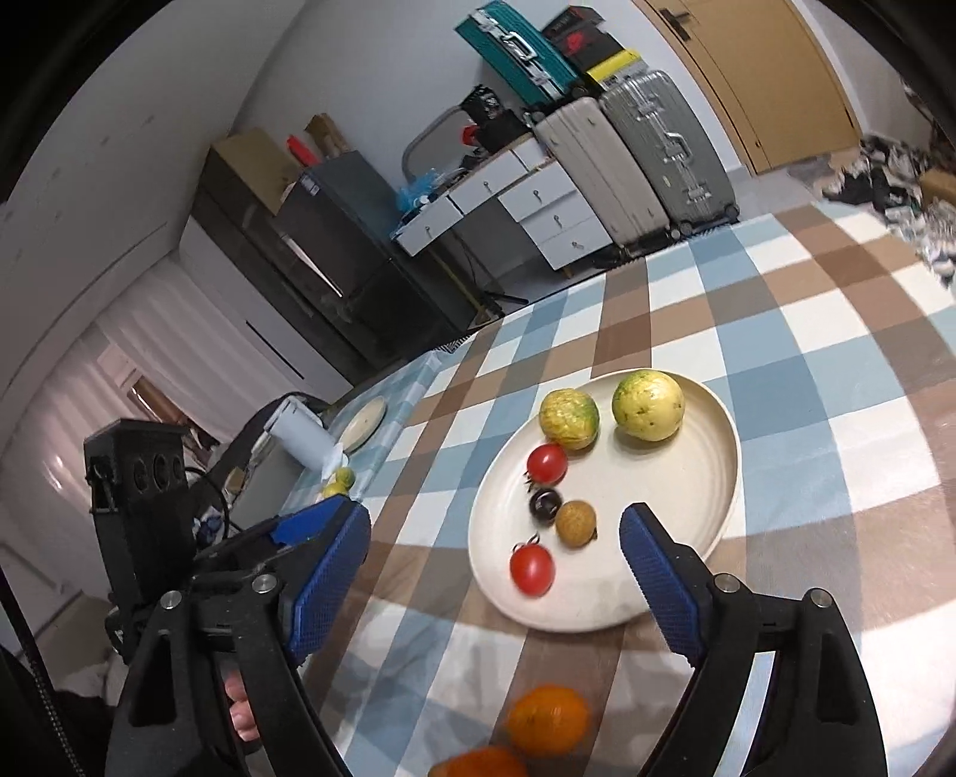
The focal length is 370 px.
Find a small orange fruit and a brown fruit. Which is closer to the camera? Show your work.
Small orange fruit: at (549, 721), depth: about 12.6 cm
Brown fruit: at (575, 522), depth: about 21.4 cm
Depths: 12.6 < 21.4
Answer: small orange fruit
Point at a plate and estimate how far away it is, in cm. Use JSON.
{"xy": [685, 476], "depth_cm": 20.8}
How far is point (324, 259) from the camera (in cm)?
204.6
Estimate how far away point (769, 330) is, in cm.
23.1
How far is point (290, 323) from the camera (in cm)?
267.7
